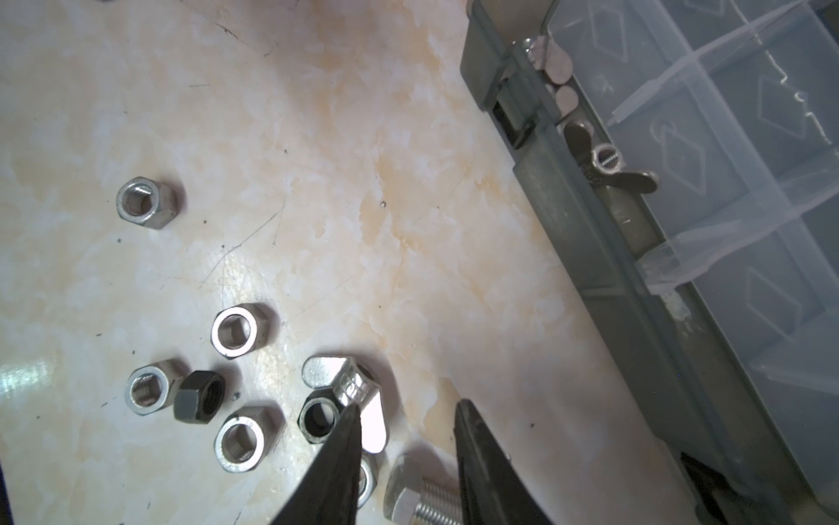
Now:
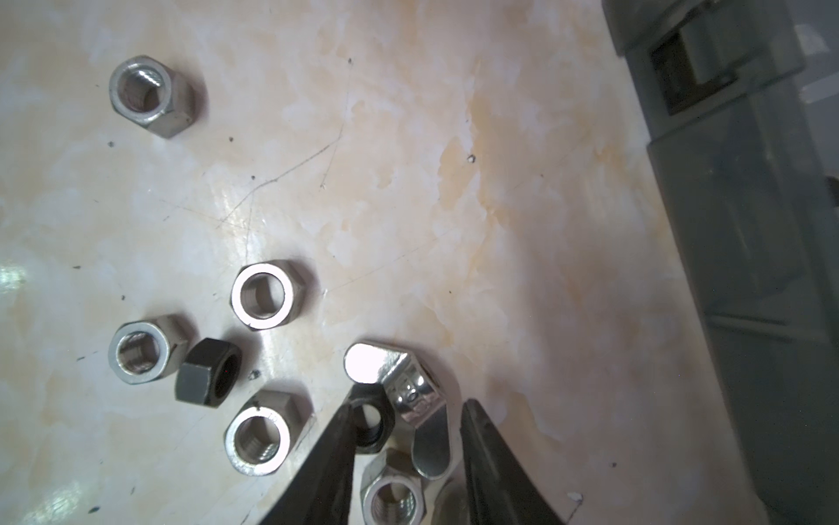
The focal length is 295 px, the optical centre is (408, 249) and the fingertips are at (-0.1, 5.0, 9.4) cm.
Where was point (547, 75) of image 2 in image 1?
[431, 135]
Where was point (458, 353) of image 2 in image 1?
[392, 353]
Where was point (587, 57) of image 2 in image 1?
[459, 116]
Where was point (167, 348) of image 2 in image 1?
[167, 383]
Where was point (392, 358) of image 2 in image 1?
[337, 364]
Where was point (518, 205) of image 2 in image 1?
[423, 232]
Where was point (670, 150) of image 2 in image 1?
[524, 173]
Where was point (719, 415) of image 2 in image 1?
[611, 371]
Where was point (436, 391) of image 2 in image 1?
[370, 384]
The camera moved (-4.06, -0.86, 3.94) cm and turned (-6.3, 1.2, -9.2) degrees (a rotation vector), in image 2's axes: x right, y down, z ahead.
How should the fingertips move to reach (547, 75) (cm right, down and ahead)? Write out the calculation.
Same point in image 1: (431, 135)
Lens distortion: small
Without the rotation = (431, 135) rotated by (6.3, -1.2, 9.2) degrees = (447, 101)
Disparity in x = 447 − 547 = -100 px
Pixels from centre = 447 − 408 = 39 px
Depth = (focal length × move right − pixels from centre × move ahead) ÷ disparity = (295 × (-4.06) − 39 × 3.94) ÷ (-100) = (-1197.7 − 153.66) ÷ (-100) = -1351.36 ÷ (-100) = 13.5 cm
Right of the camera ≈ 6.4 cm
Down from the camera ≈ -7.4 cm
Offset = (right, down, depth) − fingertips = (6.4, -7.4, 13.5) − (-0.1, 5.0, 9.4) = (6.5, -12.4, 4.1) cm
Between the fingers? no
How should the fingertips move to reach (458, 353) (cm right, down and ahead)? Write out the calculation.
Same point in image 1: (392, 353)
Lens distortion: small
Without the rotation = (392, 353) rotated by (6.3, -1.2, 9.2) degrees = (373, 314)
Disparity in x = 373 − 458 = -85 px
Pixels from centre = 373 − 408 = -35 px
Depth = (focal length × move right − pixels from centre × move ahead) ÷ disparity = (295 × (-4.06) − (-35) × 3.94) ÷ (-85) = (-1197.7 − (-137.9)) ÷ (-85) = -1059.8 ÷ (-85) = 12.5 cm
Right of the camera ≈ 2.1 cm
Down from the camera ≈ 4.1 cm
Offset = (right, down, depth) − fingertips = (2.1, 4.1, 12.5) − (-0.1, 5.0, 9.4) = (2.2, -0.9, 3.1) cm
Between the fingers? no
